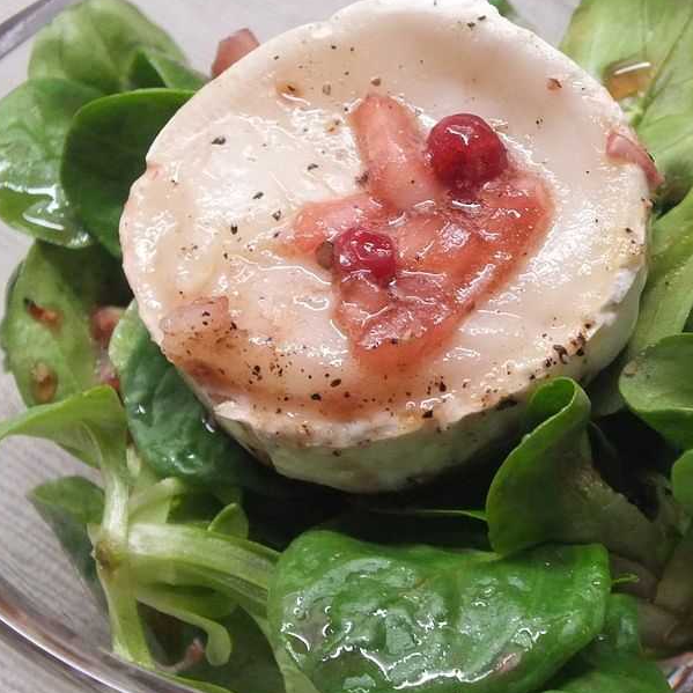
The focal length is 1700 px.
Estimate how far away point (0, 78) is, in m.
0.214
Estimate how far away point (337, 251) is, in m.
0.180
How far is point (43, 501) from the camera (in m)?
0.192
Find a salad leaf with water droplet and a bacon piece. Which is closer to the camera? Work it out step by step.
Salad leaf with water droplet: at (433, 623), depth ≈ 16.7 cm
Bacon piece: at (393, 153), depth ≈ 18.8 cm
Compare the depths: 16.7 < 18.8
Closer: salad leaf with water droplet
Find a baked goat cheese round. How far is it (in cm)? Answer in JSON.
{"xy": [389, 236], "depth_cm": 18.2}
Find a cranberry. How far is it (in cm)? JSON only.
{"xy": [465, 152], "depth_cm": 18.4}
